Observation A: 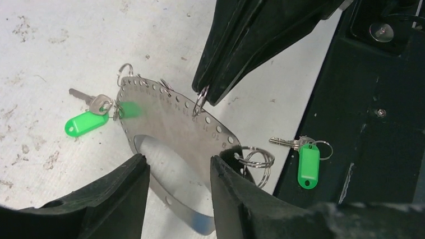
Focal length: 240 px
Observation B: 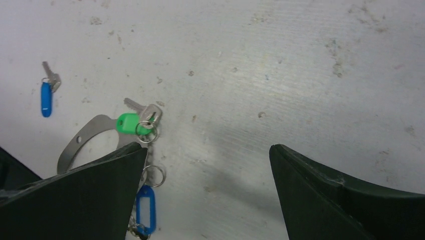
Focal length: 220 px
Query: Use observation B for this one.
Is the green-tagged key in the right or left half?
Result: Left.
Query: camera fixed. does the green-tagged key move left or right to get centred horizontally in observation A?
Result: Left.
